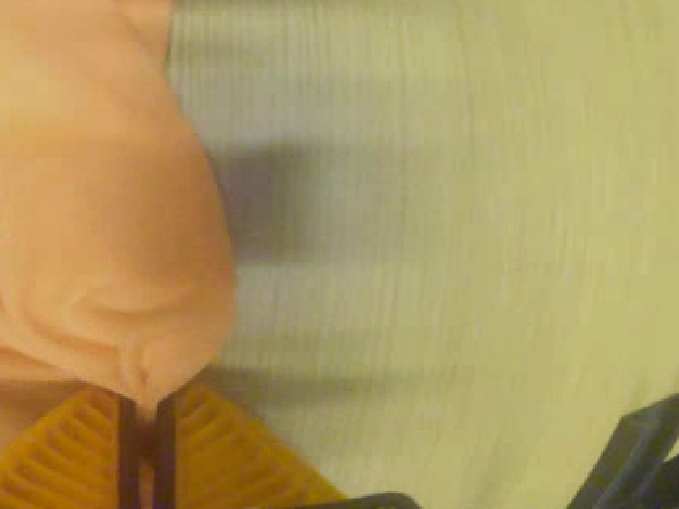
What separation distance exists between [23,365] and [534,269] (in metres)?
0.16

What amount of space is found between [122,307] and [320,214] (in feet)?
0.20

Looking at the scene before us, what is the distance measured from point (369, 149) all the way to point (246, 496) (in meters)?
0.11

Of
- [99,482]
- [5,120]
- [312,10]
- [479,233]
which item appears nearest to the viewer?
[99,482]

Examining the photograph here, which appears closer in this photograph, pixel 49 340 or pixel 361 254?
pixel 49 340

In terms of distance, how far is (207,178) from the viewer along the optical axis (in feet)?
0.45

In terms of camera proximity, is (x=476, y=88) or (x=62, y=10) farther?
(x=476, y=88)

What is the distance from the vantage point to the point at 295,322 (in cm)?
14.8

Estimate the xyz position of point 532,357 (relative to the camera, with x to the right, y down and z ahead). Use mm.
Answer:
(71, 43, 174)

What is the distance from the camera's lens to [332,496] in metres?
0.10

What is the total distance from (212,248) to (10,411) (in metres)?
0.08

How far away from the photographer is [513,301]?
0.17 m

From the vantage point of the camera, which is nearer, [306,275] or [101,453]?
[101,453]

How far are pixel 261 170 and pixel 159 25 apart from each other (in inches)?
2.21

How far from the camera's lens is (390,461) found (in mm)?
165

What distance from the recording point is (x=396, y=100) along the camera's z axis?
14.9 cm

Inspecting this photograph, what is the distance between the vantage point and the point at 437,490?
0.571 ft

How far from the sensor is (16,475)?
86 mm

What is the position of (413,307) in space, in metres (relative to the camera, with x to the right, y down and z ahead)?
(0.023, 0.018, 0.158)

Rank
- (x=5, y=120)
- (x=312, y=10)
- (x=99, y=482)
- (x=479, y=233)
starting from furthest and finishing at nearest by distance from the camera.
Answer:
(x=479, y=233) > (x=312, y=10) > (x=5, y=120) > (x=99, y=482)

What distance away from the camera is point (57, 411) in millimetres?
115

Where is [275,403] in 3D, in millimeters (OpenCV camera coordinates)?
(-16, 50, 151)
